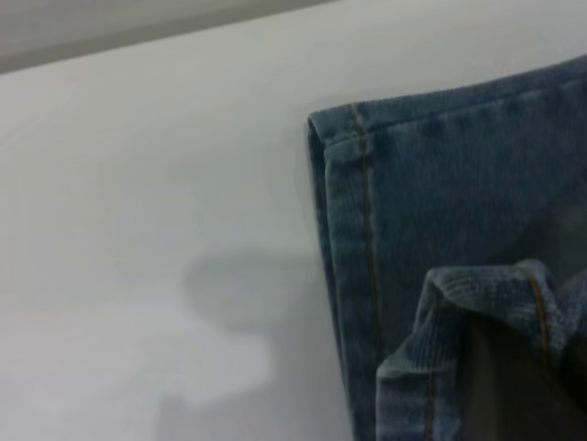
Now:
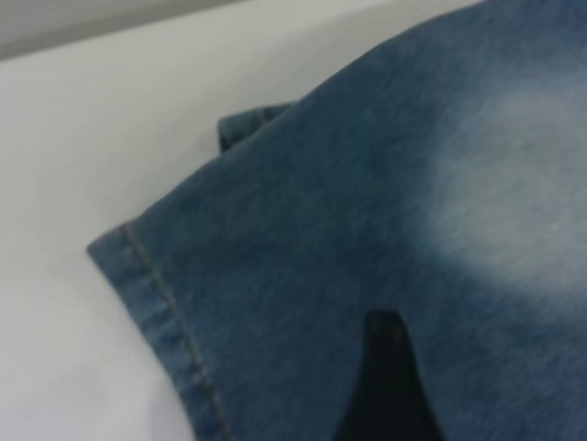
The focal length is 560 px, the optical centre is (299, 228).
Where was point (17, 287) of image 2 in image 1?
[99, 285]
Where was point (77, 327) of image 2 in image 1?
[160, 330]
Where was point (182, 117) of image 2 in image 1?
[272, 111]
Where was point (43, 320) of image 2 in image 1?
[125, 320]
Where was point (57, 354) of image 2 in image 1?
[138, 357]
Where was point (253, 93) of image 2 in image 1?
[346, 87]
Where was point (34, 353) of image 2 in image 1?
[115, 355]
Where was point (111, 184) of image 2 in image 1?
[197, 180]
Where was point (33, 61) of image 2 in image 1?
[119, 49]
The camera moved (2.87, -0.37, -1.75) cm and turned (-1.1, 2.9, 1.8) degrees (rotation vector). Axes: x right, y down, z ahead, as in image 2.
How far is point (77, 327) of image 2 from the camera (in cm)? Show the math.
Same point in image 1: (160, 330)
Lens distortion: small
Without the rotation = (160, 330) rotated by (1.1, -2.9, -1.8) degrees = (133, 325)
Shift in x = 133 - 77 = 56 px
Pixels from centre = 133 - 299 = -166 px
Depth = (focal length * move right - pixels from centre * move ahead) / shift = (560 * 2.87 - (-166) * (-1.75)) / 56 = (1607.2 - 290.5) / 56 = 1316.7 / 56 = 23.5 cm
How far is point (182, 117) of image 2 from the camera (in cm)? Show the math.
Same point in image 1: (272, 111)
Lens distortion: small
Without the rotation = (272, 111) rotated by (1.1, -2.9, -1.8) degrees = (239, 101)
Shift in x = 239 - 182 = 57 px
Pixels from centre = 239 - 299 = -60 px
Depth = (focal length * move right - pixels from centre * move ahead) / shift = (560 * 2.87 - (-60) * (-1.75)) / 57 = (1607.2 - 105) / 57 = 1502.2 / 57 = 26.4 cm
